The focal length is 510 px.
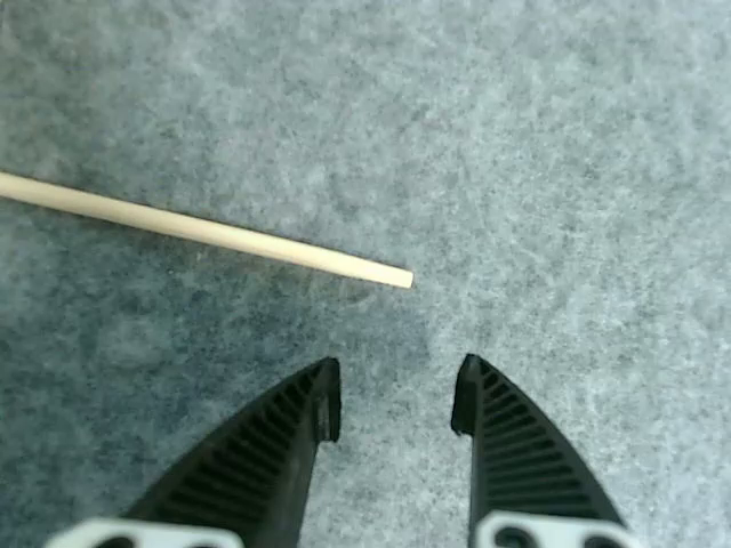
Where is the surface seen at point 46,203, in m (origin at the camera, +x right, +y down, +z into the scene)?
(-0.081, -0.017, 0.126)

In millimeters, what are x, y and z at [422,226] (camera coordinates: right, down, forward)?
(12, -13, 144)

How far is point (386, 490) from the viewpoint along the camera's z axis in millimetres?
134

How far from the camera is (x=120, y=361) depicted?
0.417ft

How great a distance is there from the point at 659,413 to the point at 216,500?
0.413 feet

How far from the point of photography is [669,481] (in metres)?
0.147

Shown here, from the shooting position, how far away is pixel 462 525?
13.6cm

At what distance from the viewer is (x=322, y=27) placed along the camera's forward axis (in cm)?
14.6

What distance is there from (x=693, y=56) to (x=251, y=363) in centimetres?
16.7

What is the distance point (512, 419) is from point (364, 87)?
97mm

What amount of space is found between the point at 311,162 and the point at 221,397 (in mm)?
66

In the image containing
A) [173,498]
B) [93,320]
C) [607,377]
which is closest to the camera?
[173,498]

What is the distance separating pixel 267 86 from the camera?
141mm

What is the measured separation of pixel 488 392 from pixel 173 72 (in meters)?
0.115

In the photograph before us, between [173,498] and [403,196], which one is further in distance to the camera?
[403,196]

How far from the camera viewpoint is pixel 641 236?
0.154 meters

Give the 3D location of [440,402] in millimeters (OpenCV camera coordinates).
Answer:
(16, 35, 140)

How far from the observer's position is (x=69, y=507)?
0.121 m

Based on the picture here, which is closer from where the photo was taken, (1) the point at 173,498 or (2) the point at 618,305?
(1) the point at 173,498

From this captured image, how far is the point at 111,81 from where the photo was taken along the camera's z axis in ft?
0.445

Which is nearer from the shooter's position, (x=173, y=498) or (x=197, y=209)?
(x=173, y=498)

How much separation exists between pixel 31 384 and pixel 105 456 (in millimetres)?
25

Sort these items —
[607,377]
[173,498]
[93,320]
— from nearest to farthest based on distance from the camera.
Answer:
[173,498], [93,320], [607,377]
